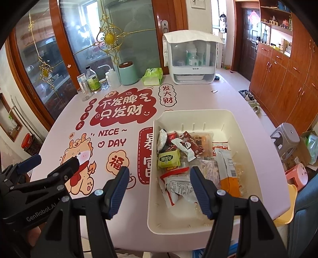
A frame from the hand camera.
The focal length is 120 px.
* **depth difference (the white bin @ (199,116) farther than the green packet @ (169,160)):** 6.5 centimetres
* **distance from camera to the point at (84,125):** 50.4 centimetres
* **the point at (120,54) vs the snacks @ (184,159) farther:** The point at (120,54)
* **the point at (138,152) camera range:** 38.0 centimetres
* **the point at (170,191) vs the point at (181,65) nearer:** The point at (170,191)
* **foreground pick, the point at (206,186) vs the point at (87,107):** The point at (206,186)
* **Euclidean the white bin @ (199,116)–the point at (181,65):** 33.9 centimetres
